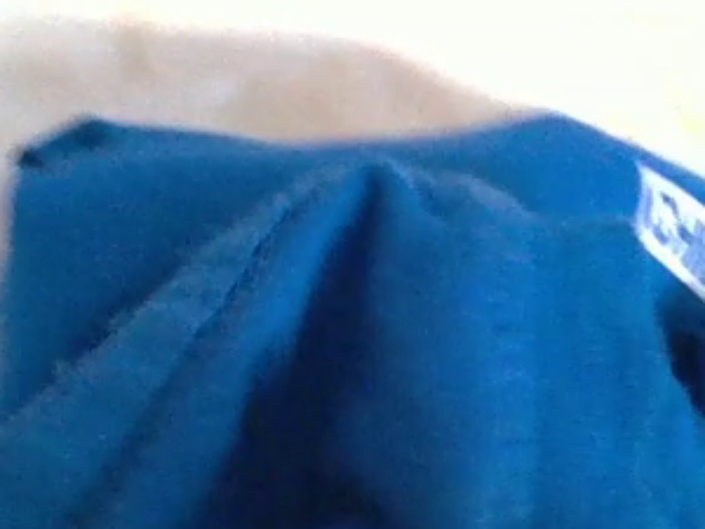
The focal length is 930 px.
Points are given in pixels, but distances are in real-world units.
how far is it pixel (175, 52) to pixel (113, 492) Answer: Somewhere around 92 mm.
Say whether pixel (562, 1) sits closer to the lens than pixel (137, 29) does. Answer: No.
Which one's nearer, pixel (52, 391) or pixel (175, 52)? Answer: Should be pixel (52, 391).
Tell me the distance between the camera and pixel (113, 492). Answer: Approximately 72 mm.
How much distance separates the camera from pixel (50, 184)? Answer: It's about 108 mm away.
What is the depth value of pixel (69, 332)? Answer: Looks like 101 mm.
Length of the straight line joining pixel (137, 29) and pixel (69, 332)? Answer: 62 mm or so.
